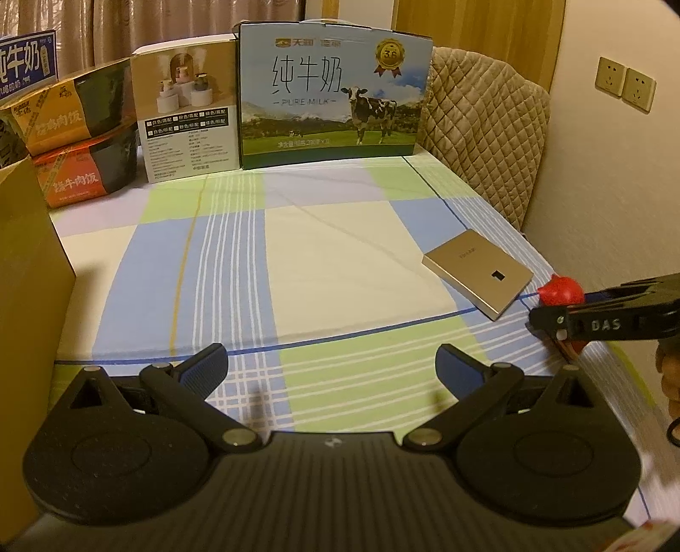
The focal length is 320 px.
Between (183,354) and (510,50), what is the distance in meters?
0.82

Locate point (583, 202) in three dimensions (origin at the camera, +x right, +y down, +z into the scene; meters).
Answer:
(0.638, -0.169, 0.611)

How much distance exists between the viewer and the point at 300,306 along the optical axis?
23.7 cm

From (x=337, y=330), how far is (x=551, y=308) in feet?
0.53

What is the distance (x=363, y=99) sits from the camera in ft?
1.29

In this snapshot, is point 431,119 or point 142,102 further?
point 431,119

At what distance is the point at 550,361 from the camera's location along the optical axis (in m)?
0.20

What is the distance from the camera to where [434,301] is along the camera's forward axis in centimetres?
25.0

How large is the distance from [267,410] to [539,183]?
90.7 centimetres

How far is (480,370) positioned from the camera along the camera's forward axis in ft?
0.32

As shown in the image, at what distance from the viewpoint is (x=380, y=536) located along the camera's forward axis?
0.04 metres

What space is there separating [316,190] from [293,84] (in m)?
0.14

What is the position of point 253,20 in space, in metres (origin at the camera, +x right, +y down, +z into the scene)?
(-0.318, -0.996, 0.954)

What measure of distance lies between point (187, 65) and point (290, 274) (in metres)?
0.28

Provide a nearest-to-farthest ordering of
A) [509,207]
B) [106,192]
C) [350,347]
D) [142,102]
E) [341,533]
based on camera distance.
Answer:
[341,533] < [350,347] < [142,102] < [106,192] < [509,207]

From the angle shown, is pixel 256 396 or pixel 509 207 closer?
pixel 256 396

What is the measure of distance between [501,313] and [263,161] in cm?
34.0

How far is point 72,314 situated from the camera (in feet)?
0.66

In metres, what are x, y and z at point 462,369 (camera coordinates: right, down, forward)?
(0.049, 0.039, 0.111)

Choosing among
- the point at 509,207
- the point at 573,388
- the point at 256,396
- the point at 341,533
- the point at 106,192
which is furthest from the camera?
the point at 509,207

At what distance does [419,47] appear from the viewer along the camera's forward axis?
1.179 ft

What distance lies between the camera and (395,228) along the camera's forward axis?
0.32 meters

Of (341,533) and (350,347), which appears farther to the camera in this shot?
(350,347)
